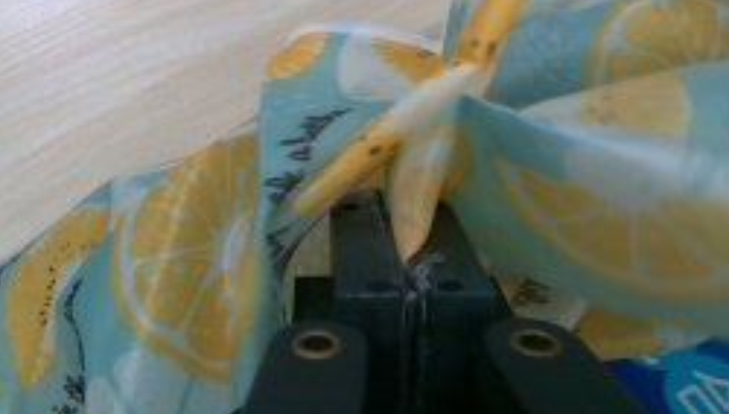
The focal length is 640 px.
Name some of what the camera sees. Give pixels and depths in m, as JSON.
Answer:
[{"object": "yellow-and-white strap", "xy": [418, 120], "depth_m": 0.096}]

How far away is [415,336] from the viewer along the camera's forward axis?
0.082m

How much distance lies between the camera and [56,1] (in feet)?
0.675

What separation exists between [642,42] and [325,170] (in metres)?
0.057

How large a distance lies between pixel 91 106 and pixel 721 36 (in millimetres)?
169

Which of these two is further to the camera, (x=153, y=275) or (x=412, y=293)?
(x=153, y=275)

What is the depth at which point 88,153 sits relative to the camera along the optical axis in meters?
0.188

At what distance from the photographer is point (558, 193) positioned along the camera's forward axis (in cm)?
9.4

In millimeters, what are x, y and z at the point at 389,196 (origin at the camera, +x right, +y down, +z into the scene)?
(4, -2, 101)

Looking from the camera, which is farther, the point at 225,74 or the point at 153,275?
the point at 225,74

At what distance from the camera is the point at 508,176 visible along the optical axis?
0.315ft

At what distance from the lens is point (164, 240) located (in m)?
0.137

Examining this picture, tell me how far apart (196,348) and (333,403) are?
8.2 cm

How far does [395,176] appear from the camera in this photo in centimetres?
9.9

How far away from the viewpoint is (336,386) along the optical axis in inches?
2.57

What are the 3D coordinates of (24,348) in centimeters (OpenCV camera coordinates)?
(-8.5, 3.5, 15.4)

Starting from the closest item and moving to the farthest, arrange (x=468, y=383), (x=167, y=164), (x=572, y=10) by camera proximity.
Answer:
(x=468, y=383), (x=572, y=10), (x=167, y=164)

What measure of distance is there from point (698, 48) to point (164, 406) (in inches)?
4.71
